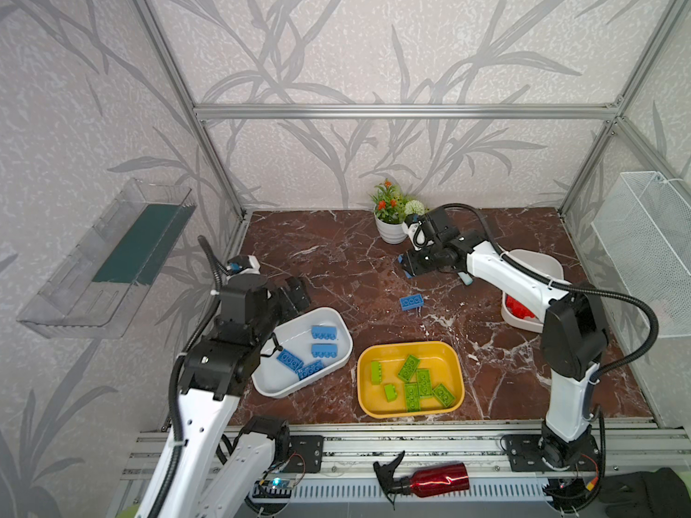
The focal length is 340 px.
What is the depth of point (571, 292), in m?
0.521
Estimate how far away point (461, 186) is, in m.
1.206
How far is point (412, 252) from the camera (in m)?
0.811
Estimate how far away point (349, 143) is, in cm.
106.8
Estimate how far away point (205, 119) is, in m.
0.967
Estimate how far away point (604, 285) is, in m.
1.051
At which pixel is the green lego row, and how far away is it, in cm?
(390, 394), 80.6 cm
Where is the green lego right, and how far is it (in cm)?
(407, 371), 84.5 cm
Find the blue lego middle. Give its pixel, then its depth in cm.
(319, 331), 90.7 cm
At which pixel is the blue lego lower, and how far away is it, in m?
(320, 349), 0.916 m
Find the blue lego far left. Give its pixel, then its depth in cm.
(302, 369), 85.7 cm
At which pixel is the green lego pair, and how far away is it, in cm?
(422, 388), 82.1 cm
